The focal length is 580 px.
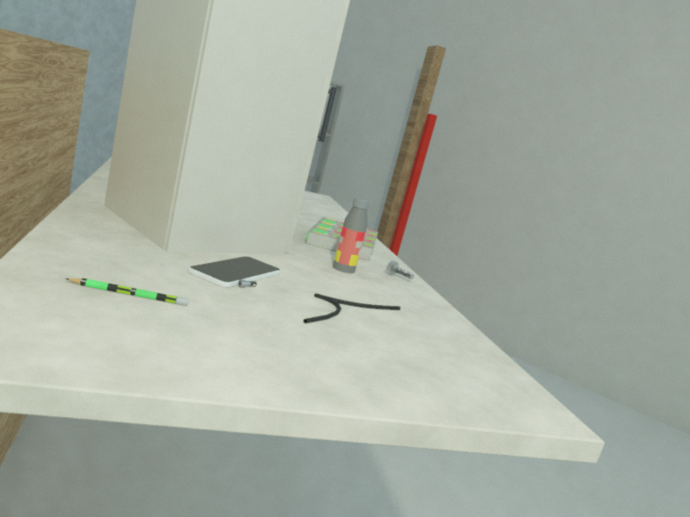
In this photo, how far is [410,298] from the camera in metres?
1.02

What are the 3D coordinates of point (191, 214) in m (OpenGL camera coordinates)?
(-0.247, 0.072, -0.930)

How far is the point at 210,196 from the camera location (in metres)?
0.94

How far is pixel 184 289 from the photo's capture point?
2.562 feet

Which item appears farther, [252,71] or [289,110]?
[289,110]

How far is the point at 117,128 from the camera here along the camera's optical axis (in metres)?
1.06

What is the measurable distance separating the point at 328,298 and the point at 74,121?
1198 millimetres

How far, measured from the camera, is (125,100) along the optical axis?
103.9 centimetres

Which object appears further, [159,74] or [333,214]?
[333,214]

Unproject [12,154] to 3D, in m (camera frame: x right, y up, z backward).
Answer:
(-0.651, 0.203, -1.130)

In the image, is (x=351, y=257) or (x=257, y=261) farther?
(x=351, y=257)

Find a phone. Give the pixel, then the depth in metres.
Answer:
(234,270), 0.886 metres

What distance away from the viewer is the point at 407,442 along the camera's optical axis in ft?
1.93

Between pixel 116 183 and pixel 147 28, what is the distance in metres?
0.28

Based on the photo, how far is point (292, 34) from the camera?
3.083 feet

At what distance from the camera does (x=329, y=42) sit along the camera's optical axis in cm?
99.3

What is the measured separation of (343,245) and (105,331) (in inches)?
21.01

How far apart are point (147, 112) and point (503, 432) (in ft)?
2.48

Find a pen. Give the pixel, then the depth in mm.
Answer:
(130,291), 708 mm

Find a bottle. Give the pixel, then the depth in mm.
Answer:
[352,237], 1058 mm
